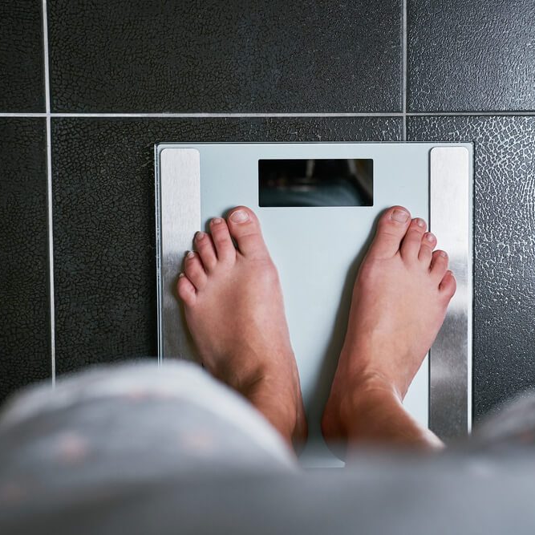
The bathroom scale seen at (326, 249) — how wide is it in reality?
27.9 cm

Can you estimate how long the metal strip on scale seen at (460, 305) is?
27.7 cm

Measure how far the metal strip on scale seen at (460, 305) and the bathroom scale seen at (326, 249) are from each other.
14.2 cm

